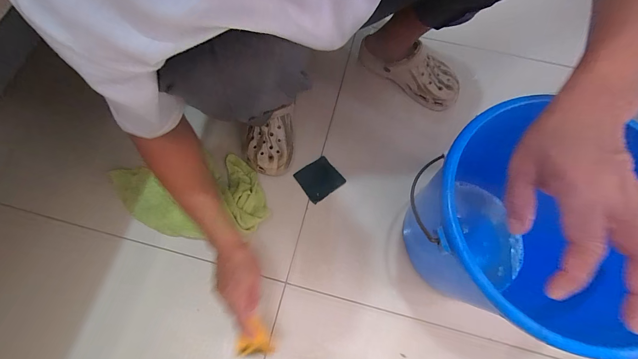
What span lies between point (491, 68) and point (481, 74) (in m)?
0.020

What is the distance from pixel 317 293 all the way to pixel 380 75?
1.496 ft

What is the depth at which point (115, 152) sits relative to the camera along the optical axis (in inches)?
31.61

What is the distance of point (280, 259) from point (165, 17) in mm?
439

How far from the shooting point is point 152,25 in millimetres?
187

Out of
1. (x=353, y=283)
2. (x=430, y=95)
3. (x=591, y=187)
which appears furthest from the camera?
(x=430, y=95)

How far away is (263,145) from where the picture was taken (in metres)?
0.542

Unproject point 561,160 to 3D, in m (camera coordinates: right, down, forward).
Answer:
(0.161, -0.012, 0.192)

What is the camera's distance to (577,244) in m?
0.178

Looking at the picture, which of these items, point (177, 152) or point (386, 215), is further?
point (386, 215)

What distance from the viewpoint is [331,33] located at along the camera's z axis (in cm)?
31.8

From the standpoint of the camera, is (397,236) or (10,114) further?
(10,114)

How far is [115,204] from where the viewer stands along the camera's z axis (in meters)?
0.812

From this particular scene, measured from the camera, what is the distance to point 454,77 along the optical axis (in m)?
0.596

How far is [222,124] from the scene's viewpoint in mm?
597

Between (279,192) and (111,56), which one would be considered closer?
(111,56)

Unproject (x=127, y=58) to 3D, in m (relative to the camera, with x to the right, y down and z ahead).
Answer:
(-0.130, -0.082, 0.196)

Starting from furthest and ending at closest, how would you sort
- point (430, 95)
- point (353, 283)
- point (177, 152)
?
point (430, 95) > point (353, 283) > point (177, 152)

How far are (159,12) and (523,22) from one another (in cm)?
58.2

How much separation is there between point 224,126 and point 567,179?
55.6cm

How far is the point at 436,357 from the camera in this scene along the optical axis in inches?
18.42

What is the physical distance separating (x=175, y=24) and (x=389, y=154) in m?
0.461

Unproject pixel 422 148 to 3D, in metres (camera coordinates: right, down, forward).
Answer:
(0.205, -0.061, 0.573)
